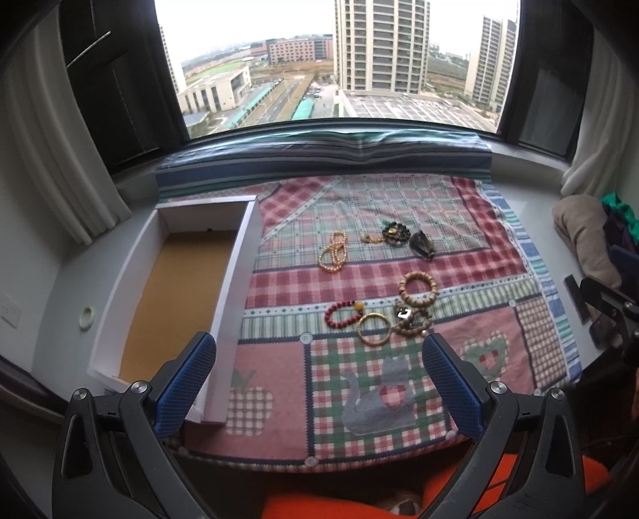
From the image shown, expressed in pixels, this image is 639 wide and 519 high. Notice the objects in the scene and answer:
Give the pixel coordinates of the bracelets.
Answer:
[376,315]

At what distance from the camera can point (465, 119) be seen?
0.72 metres

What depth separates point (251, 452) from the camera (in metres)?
0.32

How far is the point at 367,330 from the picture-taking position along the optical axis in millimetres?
449

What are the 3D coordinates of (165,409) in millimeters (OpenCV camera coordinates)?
(-54, 51, 63)

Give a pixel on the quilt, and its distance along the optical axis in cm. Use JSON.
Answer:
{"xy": [399, 200], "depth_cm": 65.6}

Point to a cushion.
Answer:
(583, 236)

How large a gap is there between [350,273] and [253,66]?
0.71 metres

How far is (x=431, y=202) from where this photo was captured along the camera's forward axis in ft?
2.14

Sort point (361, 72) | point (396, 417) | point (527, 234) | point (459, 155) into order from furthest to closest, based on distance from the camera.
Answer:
point (459, 155)
point (361, 72)
point (527, 234)
point (396, 417)

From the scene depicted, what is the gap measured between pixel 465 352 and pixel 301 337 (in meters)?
0.33

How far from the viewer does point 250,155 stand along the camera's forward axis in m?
0.68

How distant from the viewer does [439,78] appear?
610 millimetres

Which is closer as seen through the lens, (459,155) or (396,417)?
(396,417)

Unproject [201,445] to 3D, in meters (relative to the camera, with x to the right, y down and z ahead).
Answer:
(-0.211, 0.327, 0.320)

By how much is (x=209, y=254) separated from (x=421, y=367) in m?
0.54

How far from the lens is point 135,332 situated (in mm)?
449

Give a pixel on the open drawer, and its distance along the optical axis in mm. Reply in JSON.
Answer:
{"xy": [236, 280], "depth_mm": 441}

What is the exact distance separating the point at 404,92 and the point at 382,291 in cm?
70.5

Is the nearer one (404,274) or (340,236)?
(404,274)

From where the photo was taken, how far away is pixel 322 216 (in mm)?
629
